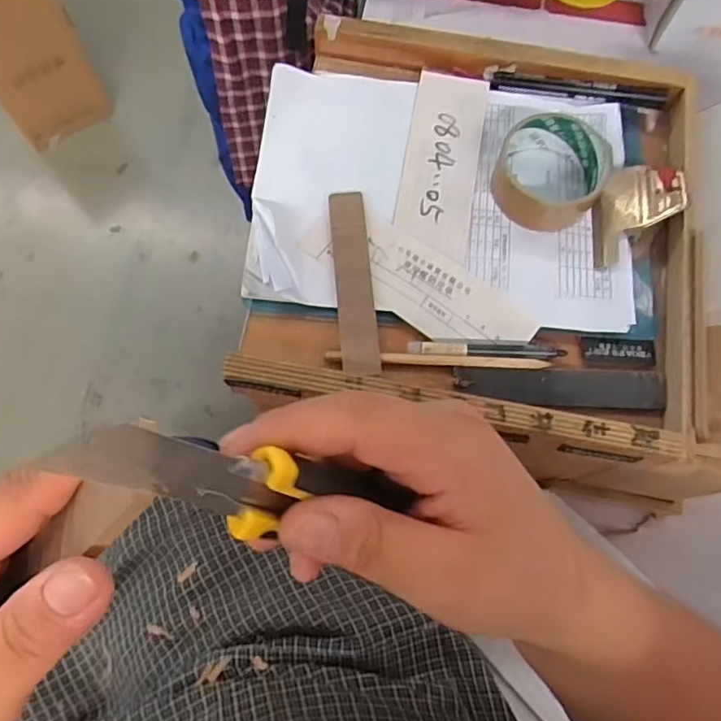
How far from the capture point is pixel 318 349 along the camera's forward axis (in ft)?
1.44

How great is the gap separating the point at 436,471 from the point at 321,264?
0.30m

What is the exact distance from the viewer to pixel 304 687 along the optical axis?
0.40m

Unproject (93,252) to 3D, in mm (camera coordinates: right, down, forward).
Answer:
(-725, -294, 1587)

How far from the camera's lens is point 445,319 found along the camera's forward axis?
44.7 cm

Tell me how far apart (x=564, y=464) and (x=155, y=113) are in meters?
1.50

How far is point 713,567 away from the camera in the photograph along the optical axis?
863 millimetres

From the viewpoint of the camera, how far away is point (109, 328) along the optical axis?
1.50 metres

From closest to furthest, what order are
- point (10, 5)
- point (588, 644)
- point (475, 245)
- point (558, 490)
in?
point (588, 644), point (475, 245), point (558, 490), point (10, 5)

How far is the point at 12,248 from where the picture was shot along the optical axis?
1.57m

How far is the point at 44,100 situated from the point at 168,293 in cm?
61.5

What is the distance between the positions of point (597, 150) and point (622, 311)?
130 millimetres

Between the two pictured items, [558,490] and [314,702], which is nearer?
[314,702]

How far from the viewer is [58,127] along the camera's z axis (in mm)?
1612

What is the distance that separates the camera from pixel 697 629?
254 mm

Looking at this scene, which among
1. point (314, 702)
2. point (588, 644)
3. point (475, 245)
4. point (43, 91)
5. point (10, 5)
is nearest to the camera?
point (588, 644)

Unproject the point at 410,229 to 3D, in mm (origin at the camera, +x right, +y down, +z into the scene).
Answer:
(40, -104, 468)

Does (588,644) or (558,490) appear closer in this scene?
(588,644)

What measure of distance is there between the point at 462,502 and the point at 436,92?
0.43 meters

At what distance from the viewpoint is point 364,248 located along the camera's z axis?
0.46 meters

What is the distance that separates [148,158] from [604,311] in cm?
150.8

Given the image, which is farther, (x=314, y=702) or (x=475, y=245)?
(x=475, y=245)

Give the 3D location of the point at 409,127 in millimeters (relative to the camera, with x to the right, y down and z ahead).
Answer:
(42, -199, 503)
